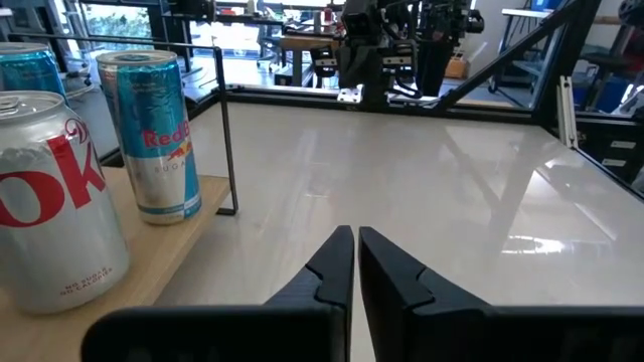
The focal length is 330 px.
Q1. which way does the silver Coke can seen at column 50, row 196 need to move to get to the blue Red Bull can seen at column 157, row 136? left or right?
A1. right

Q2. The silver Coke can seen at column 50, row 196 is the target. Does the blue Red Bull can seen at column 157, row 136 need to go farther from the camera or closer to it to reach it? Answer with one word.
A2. closer

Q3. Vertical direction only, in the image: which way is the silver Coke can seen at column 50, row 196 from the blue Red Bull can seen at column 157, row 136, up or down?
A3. down

